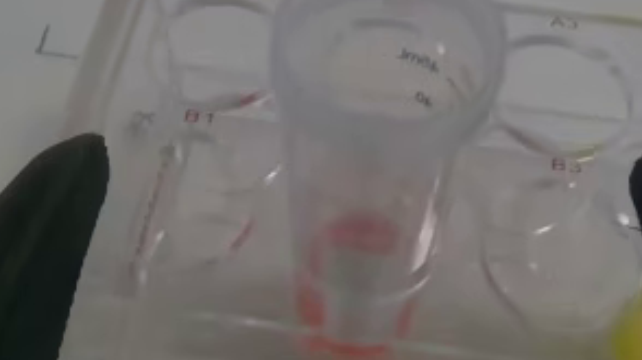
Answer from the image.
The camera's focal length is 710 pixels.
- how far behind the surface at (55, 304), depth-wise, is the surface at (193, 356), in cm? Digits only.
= 8.9
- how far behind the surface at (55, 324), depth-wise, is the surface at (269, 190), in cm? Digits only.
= 11.0
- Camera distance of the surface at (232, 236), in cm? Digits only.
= 19.8
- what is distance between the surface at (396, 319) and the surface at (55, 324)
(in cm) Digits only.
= 10.4
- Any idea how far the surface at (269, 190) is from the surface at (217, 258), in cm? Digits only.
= 2.6
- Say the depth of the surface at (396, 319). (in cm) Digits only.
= 18.3
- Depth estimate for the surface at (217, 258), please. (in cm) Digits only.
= 19.5
